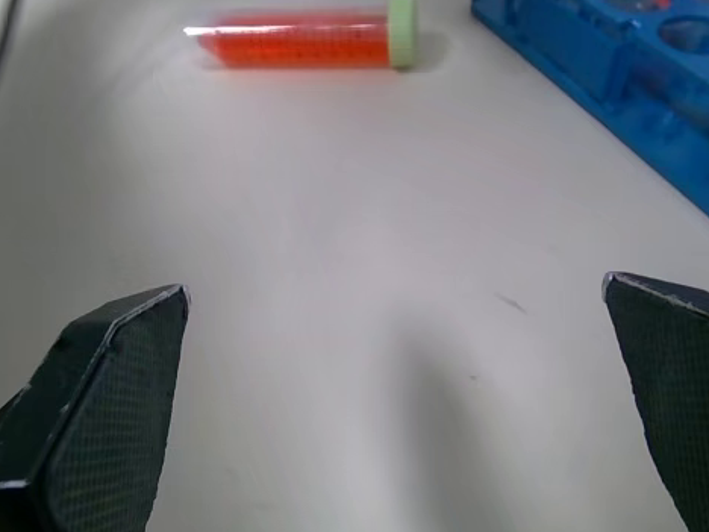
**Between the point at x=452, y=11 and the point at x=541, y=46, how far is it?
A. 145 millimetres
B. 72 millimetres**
B

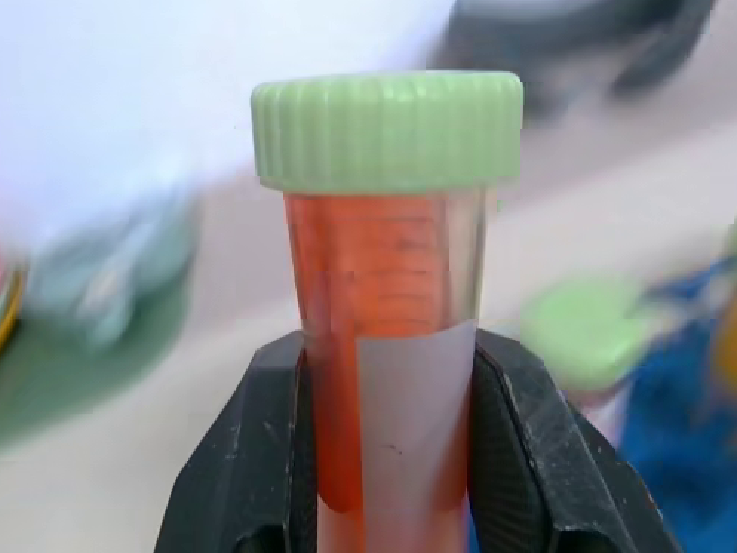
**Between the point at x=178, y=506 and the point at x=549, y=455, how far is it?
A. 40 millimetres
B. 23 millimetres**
A

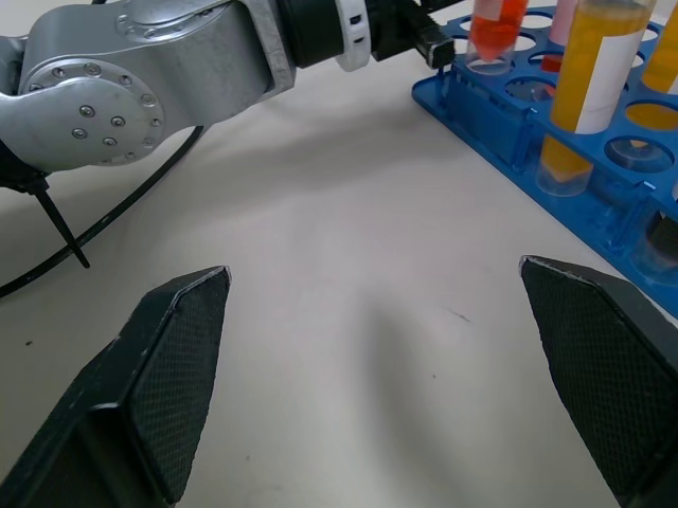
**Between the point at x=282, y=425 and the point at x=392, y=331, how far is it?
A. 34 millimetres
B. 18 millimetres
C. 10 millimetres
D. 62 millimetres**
D

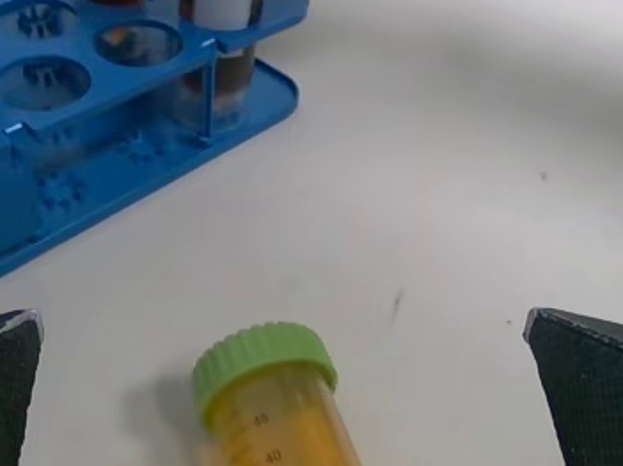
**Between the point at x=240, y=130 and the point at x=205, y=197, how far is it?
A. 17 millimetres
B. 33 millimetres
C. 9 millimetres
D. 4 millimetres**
B

